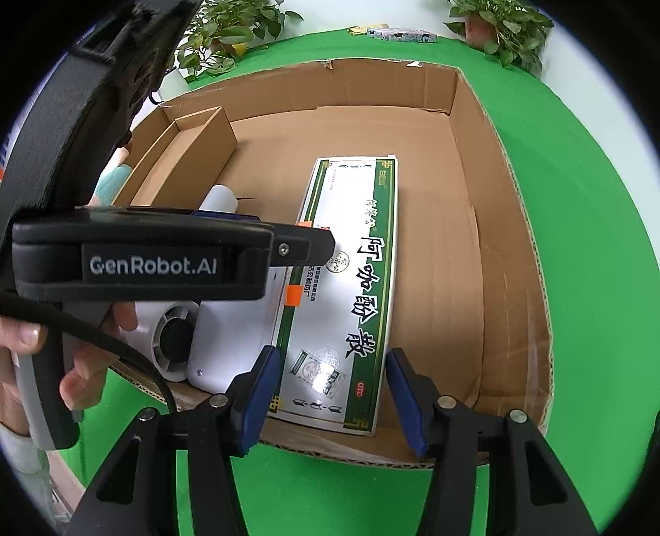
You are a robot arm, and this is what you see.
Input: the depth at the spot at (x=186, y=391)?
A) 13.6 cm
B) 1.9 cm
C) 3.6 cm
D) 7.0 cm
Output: A
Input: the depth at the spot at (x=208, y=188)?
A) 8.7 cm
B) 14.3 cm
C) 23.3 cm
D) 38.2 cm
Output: C
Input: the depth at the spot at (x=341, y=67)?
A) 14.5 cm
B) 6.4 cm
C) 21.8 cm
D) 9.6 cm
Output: C
